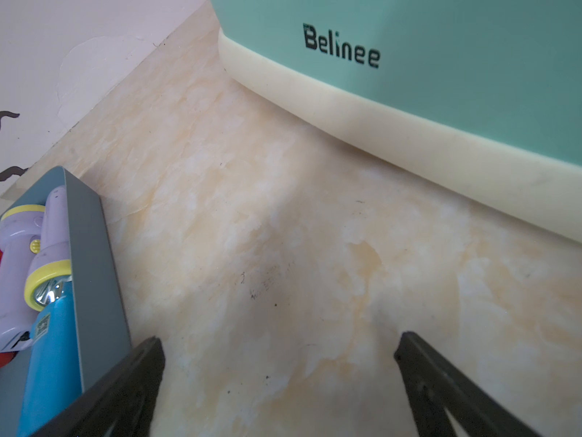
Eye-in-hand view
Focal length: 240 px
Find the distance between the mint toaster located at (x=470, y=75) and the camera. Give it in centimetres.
8.9 centimetres.
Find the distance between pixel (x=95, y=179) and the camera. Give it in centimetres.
28.5 centimetres.
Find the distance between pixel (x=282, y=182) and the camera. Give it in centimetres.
18.6 centimetres.
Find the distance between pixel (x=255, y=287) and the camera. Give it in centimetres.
16.0 centimetres.
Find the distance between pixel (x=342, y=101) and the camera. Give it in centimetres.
13.4 centimetres.
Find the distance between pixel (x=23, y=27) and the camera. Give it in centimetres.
32.1 centimetres.
